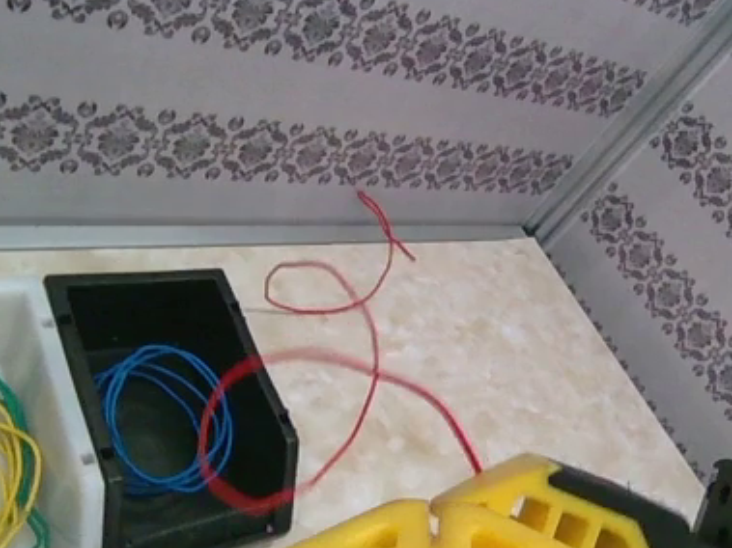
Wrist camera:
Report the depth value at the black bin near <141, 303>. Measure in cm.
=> 52.4
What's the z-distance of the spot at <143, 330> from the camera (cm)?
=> 55.0
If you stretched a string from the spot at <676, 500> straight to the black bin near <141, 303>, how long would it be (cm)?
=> 55.7
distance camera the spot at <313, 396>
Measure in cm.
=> 61.7
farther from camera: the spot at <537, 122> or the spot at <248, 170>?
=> spot at <537, 122>
